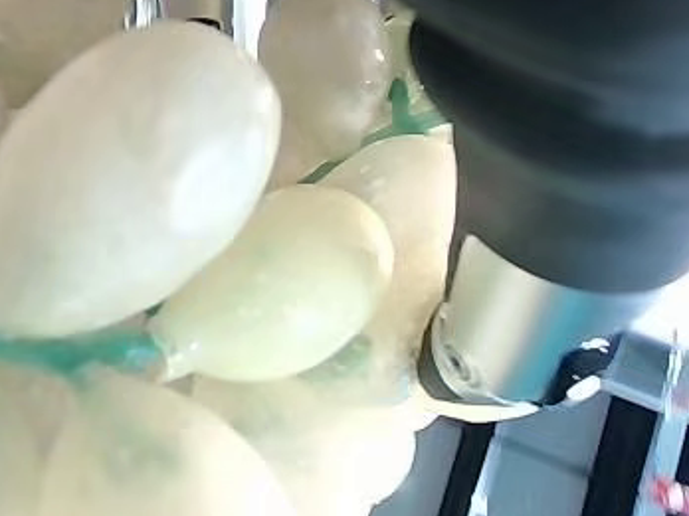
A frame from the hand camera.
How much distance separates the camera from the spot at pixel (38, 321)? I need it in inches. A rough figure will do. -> 3in
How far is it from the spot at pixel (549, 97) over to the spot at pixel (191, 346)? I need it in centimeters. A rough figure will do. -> 6cm
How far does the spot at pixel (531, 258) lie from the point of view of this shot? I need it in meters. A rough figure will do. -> 0.07m
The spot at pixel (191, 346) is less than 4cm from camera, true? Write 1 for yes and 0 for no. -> 0
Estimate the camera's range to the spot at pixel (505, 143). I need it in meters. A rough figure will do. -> 0.06m
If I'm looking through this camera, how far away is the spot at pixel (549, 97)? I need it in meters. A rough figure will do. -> 0.06m
